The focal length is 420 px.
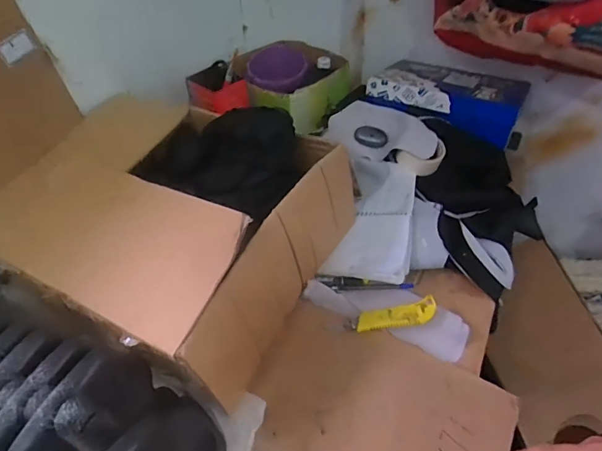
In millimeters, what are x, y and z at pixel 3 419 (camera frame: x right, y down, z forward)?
(-271, 177, 385)

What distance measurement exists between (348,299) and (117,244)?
38.7cm

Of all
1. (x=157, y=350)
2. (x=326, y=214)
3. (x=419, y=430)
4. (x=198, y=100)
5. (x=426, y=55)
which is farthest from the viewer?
(x=426, y=55)

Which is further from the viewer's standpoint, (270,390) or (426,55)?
(426,55)

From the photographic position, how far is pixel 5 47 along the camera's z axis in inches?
27.81

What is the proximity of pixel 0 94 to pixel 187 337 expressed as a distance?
50.7 centimetres

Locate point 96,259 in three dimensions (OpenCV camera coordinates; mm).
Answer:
(-284, 48, 586)

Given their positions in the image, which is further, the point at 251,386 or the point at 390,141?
the point at 390,141

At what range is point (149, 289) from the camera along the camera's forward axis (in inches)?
21.08

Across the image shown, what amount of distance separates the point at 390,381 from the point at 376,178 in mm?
430

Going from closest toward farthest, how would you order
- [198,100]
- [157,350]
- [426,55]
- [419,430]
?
[157,350] < [419,430] < [198,100] < [426,55]

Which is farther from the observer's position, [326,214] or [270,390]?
[326,214]

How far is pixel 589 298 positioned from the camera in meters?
1.26

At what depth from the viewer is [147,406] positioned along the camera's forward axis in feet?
1.62

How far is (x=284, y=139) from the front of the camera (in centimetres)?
72.4

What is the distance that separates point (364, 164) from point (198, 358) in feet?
1.89

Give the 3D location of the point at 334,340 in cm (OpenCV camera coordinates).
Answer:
(5.3, 18.5, 67.5)

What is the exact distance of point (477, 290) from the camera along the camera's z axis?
2.492ft

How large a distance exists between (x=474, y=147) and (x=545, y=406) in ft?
2.08

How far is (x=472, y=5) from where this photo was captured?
0.94 metres

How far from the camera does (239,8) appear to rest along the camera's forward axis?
1252 millimetres

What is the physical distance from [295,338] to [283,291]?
7.9 cm

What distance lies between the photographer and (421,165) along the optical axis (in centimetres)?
91.2
